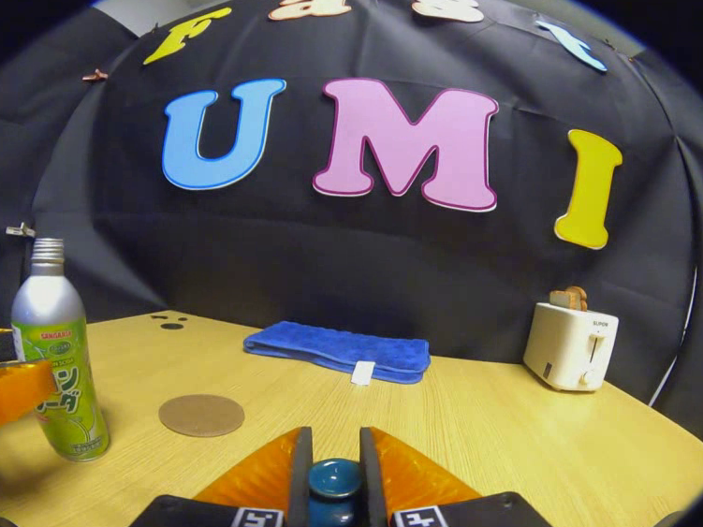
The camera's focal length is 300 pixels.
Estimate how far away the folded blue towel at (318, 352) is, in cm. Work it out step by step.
Actual size ≈ 37.6 cm
Opposite edges: (243, 342), (428, 367)
Size in pixels = √((428 − 243)² + (367 − 342)²) = 187 px
Depth = focal length × actual size ÷ size in pixels = 300 × 37.6 ÷ 187 = 60.3 cm
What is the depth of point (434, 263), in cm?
61.9
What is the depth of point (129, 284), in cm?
74.6
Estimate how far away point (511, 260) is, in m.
0.576
